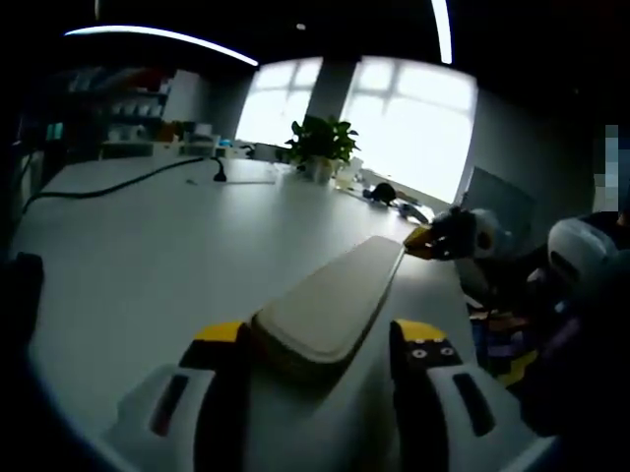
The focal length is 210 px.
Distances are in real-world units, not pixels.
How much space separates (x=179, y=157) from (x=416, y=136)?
96.95 inches

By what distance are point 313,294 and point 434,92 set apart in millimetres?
2897

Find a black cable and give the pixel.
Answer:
[118,187]

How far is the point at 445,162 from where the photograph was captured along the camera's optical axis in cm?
203.6

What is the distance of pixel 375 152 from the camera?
248.1cm

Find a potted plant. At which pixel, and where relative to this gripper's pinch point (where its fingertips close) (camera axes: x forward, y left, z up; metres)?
(320,143), offset (0.881, 0.003, 0.523)

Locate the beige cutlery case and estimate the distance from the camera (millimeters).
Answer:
[331, 305], 118 millimeters

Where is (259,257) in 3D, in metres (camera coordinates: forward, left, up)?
(0.216, 0.067, -0.025)

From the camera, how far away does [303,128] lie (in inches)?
40.16

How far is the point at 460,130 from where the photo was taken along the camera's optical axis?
1824 mm

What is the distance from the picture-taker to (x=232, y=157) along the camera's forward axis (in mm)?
2807

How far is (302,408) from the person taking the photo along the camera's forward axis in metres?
0.080

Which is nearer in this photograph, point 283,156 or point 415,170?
point 283,156

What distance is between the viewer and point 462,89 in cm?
164.4

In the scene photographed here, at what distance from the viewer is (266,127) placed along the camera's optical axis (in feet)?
10.750

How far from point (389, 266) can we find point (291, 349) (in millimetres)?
131

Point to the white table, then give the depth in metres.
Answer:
[148, 256], 0.145 metres

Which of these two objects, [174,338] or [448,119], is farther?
[448,119]

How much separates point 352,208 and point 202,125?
3.190 metres

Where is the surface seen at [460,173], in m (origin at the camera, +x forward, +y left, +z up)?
(1.962, -1.641, 0.711)

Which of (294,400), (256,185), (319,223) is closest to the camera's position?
(294,400)
